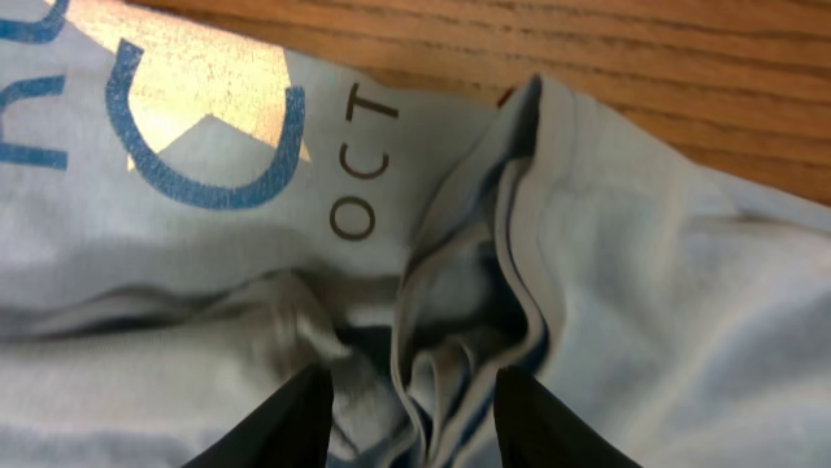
Still short of the cloth at (512, 234) after the jaws advance 9.1 cm straight ahead?
Answer:
no
How do I reposition the tool tip sideways and up or down so it's aimed at the cloth at (512, 234) in centimetres? Tell me briefly.
Answer:
Roughly 2.9 cm to the right and 2.1 cm up.
